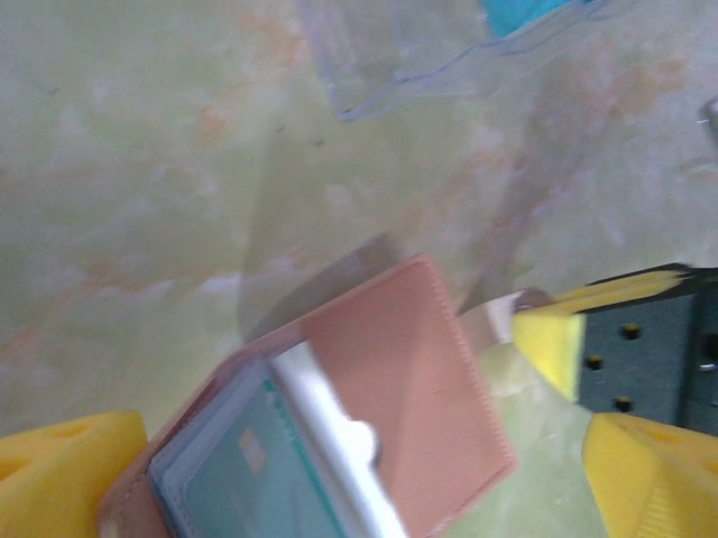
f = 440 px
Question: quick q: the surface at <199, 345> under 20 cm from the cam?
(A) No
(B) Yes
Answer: (B) Yes

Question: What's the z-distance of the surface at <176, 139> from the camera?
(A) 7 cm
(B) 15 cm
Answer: (B) 15 cm

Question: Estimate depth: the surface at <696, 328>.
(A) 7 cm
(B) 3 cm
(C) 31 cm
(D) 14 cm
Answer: (D) 14 cm

